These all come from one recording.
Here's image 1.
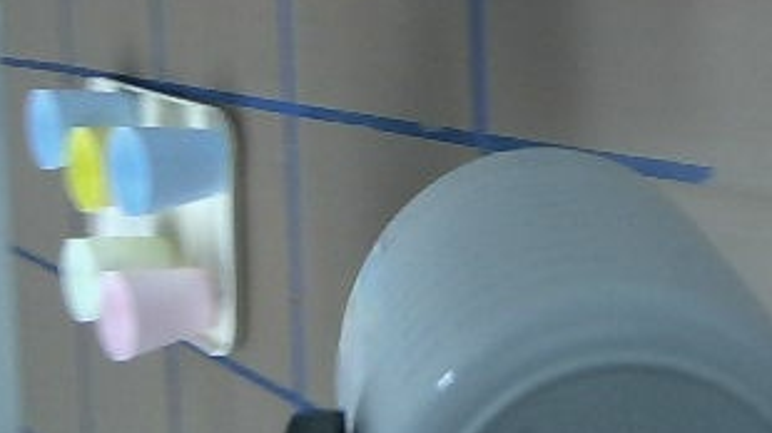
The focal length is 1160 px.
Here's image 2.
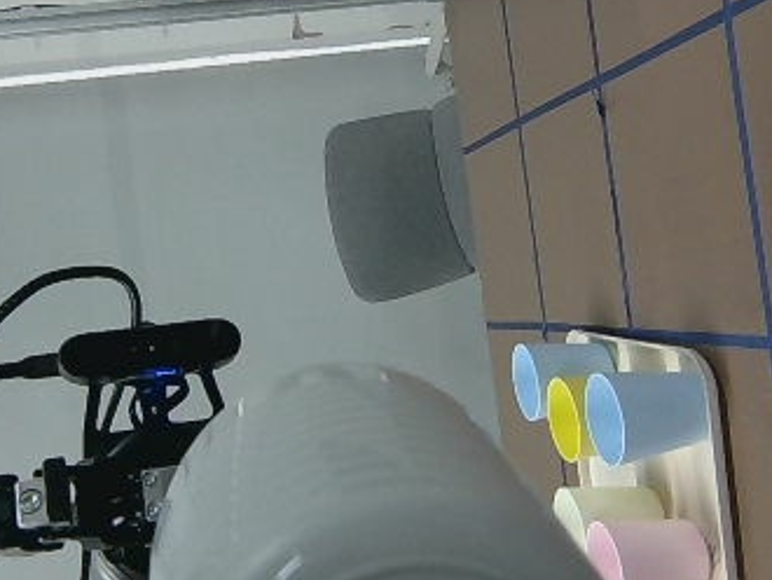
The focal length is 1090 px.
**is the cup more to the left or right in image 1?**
left

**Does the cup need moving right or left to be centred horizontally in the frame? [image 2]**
left

